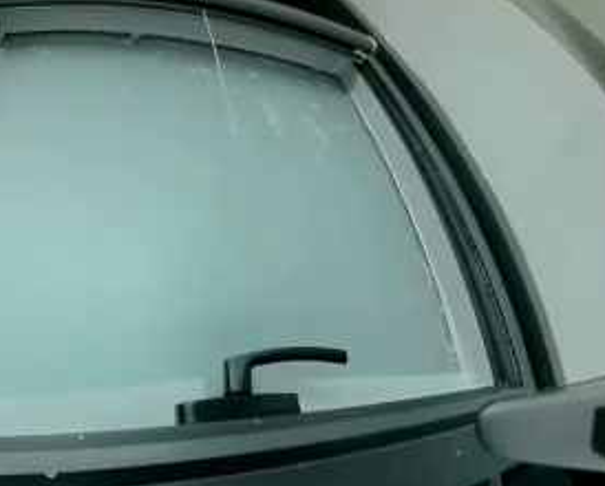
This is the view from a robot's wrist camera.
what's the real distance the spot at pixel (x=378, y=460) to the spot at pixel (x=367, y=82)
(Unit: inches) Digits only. 30.0
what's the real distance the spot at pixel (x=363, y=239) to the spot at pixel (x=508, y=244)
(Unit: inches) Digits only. 8.9
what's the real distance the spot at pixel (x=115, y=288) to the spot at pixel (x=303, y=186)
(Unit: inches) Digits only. 12.7
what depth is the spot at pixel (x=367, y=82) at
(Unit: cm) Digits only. 78.7
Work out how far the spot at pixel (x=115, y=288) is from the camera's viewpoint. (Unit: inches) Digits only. 12.3
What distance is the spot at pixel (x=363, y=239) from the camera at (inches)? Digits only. 21.0
